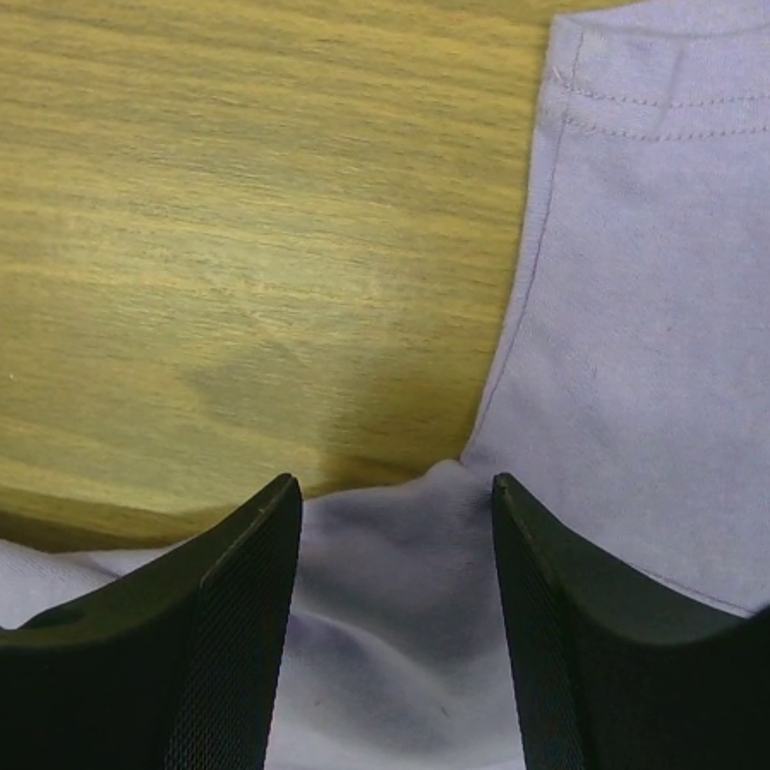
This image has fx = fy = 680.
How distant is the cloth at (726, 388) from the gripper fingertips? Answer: 0.080 meters.
